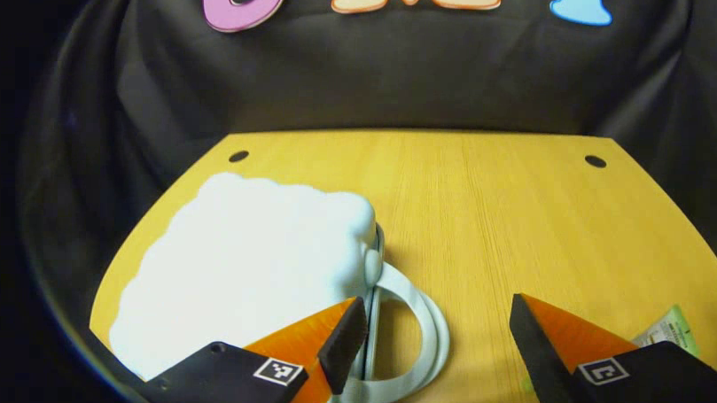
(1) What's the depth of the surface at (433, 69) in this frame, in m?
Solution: around 0.510 m
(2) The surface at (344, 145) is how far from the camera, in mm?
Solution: around 596 mm
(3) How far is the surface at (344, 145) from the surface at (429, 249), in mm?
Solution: around 345 mm
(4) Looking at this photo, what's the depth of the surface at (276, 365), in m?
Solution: around 0.081 m
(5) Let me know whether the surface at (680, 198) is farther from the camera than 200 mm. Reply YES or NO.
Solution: YES
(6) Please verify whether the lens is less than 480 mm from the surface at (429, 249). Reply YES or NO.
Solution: YES
